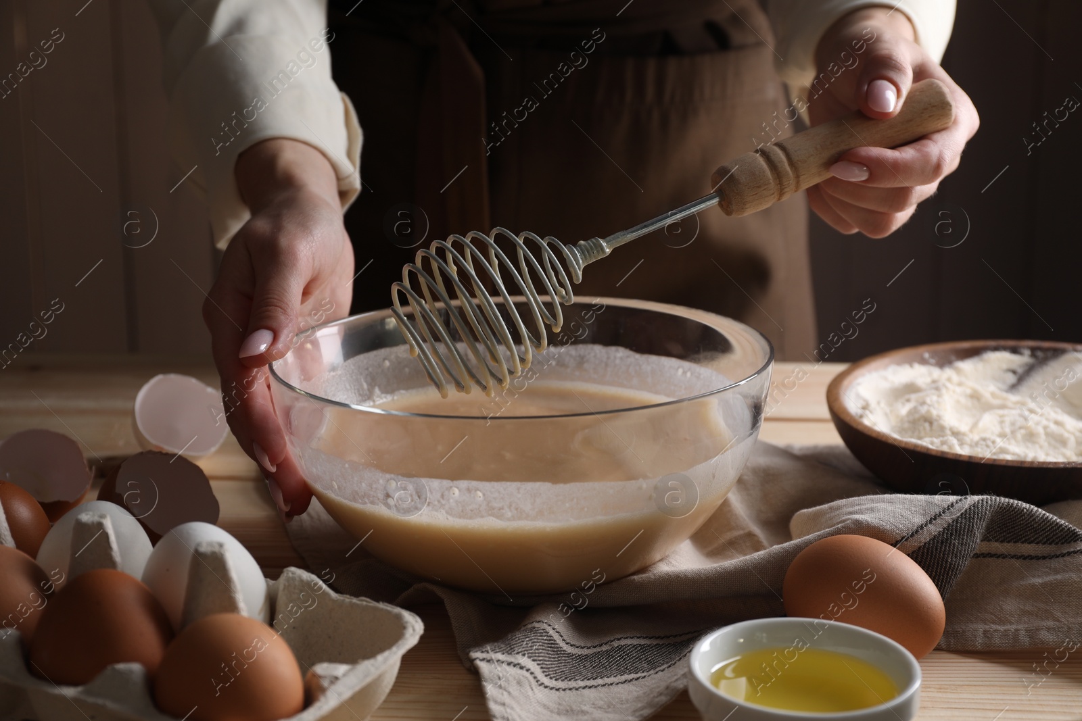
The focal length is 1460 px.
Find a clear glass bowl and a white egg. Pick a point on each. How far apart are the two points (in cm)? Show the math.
Clear glass bowl: pixel (522, 467), depth ≈ 59.4 cm
White egg: pixel (180, 563), depth ≈ 51.5 cm
Difference in the image plane ≈ 12.3 cm
Depth difference = 59.4 − 51.5 = 7.9 cm
Straight-line distance = √(difference in the image plane² + depth difference²) = √(12.3² + 7.9²) = 14.6 cm
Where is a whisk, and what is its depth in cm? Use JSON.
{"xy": [555, 279], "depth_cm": 59.5}
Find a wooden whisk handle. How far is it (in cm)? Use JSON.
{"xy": [825, 149], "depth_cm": 65.8}
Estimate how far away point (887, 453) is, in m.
0.668
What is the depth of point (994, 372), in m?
0.760
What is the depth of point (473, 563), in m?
0.588
